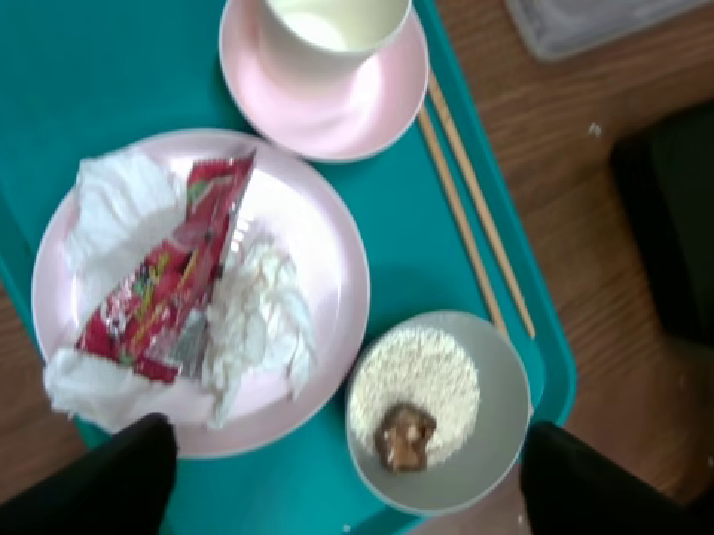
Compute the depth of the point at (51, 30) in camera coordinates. 272 millimeters
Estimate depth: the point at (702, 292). 407 millimeters
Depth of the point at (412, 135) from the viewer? 333 millimeters
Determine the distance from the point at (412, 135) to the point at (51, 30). 227 millimeters
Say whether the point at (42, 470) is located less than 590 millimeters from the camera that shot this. yep
